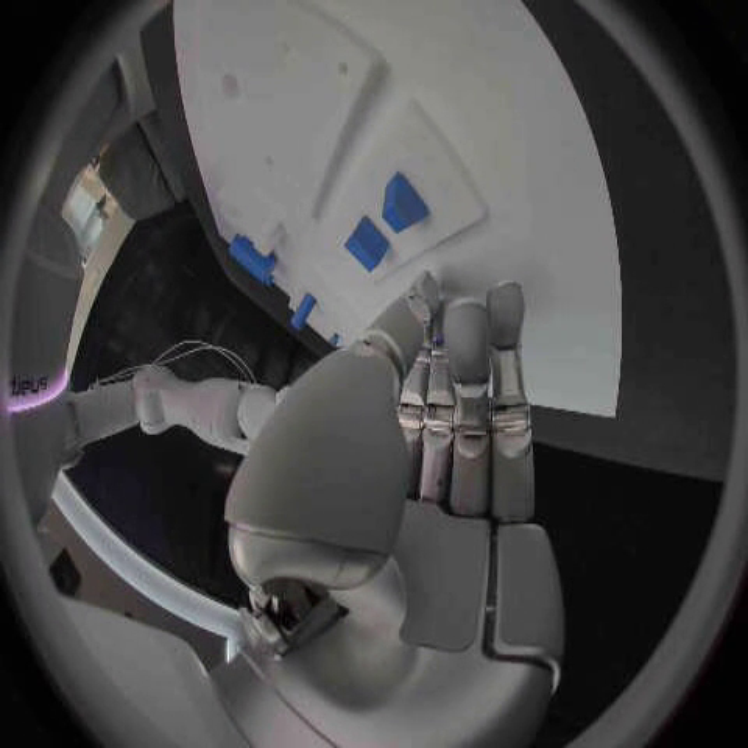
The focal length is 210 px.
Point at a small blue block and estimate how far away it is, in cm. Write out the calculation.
Pixel: (404, 206)
Edge pixels: (386, 186), (414, 224)
Size in pixels = sqrt((414 - 386)**2 + (224 - 186)**2) = 47 px
Actual size ~ 1.9 cm
Depth = focal length * actual size / size in pixels = 210 * 1.9 / 47 = 8.5 cm
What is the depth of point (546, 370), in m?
0.130
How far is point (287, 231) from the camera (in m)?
0.174
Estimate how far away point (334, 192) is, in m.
0.119
